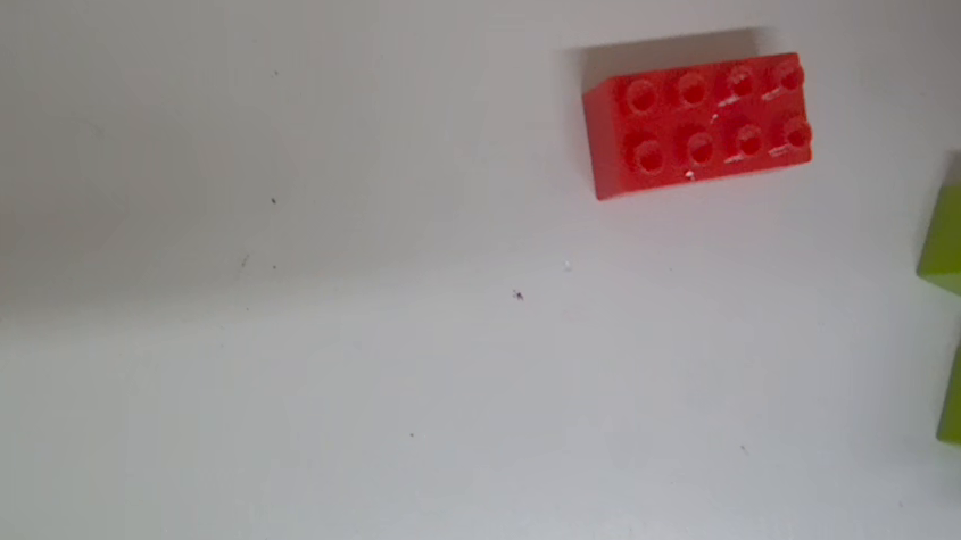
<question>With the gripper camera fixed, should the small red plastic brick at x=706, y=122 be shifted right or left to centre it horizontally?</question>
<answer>left</answer>
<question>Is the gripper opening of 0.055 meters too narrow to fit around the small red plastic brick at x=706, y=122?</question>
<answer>no</answer>
